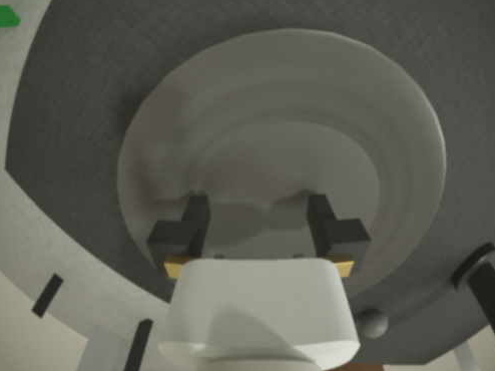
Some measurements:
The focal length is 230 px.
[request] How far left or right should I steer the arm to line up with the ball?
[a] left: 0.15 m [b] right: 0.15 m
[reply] [b] right: 0.15 m
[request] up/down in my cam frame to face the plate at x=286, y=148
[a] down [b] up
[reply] [b] up
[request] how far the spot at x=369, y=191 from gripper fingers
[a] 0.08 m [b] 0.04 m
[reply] [a] 0.08 m
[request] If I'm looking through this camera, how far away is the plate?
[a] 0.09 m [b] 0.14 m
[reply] [b] 0.14 m
